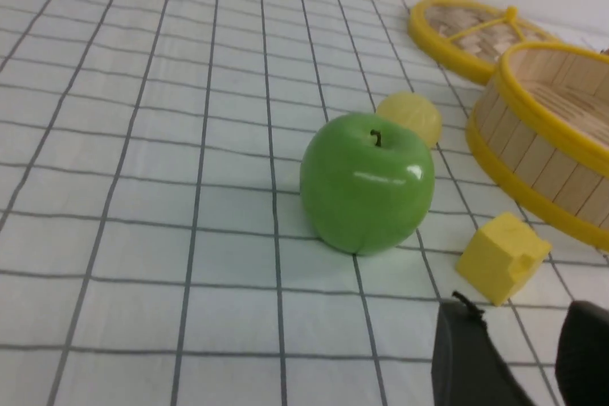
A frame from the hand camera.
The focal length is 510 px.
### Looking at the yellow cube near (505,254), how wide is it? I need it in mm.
40 millimeters or so.

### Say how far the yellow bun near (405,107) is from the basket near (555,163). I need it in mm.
~116 millimeters

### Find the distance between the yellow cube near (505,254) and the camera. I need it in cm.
Maybe 29.6 centimeters.

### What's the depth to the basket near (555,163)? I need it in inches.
14.6 inches from the camera.

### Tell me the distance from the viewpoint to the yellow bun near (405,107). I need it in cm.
That's 39.8 centimeters.

